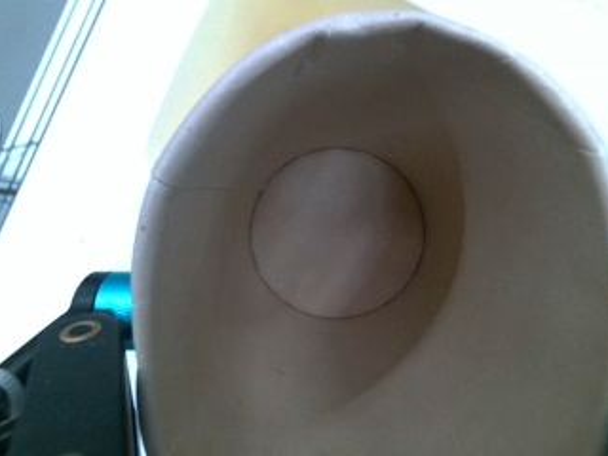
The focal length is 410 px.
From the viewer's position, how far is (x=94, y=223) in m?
0.397

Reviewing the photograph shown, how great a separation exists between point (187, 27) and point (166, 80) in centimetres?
5.2

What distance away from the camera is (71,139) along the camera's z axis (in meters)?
0.400

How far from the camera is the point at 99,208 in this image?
396 mm

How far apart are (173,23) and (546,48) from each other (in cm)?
33.0

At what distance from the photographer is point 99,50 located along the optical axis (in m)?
0.393

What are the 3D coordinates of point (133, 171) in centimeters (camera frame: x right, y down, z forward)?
(-16.0, -5.3, 38.9)

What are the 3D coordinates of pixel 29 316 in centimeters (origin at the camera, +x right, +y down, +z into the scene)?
(-27.4, 8.8, 41.1)

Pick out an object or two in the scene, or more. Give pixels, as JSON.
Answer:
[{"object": "cup", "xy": [337, 232]}]

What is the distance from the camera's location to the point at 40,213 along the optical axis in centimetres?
40.7

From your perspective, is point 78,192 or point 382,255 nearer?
point 382,255

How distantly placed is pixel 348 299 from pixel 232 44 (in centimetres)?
28.8

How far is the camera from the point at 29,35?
1.038 metres

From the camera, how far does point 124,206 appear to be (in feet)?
1.285

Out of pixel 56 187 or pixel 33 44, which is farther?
pixel 33 44

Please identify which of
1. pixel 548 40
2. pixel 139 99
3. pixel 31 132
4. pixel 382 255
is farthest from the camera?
pixel 31 132

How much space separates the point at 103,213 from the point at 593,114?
449 millimetres

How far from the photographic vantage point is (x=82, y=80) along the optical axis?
0.397 metres
